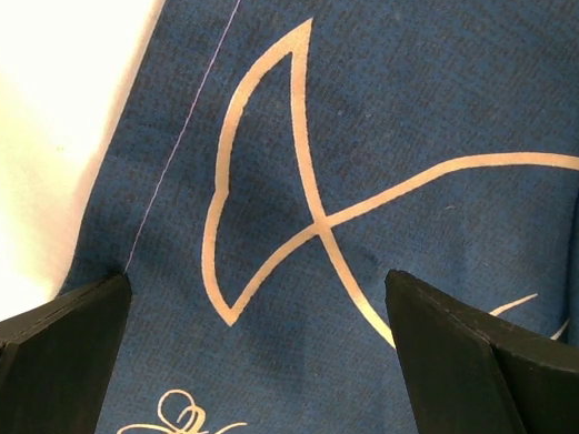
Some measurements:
Q1. What distance is the surface at x=222, y=10 from the camera at (inches)? Roughly is fine. Write numbers in words.
A1. Five inches.

Q2. The surface at x=577, y=363 or the surface at x=171, y=390: which one is nearer the camera?
A2. The surface at x=577, y=363.

Q3. In three-dimensional space, how far apart are the surface at x=276, y=226 and the surface at x=222, y=10 (inches)? Roughly is fine. Write numbers in words.
A3. Three inches.

Q4. Which lies at a shorter distance from the camera: the surface at x=125, y=420 or the surface at x=63, y=316?
A4. The surface at x=63, y=316.

Q5. How far does the camera sit from the surface at x=93, y=155 (inches)? Roughly is fine. Write numbers in words.
A5. Five inches.

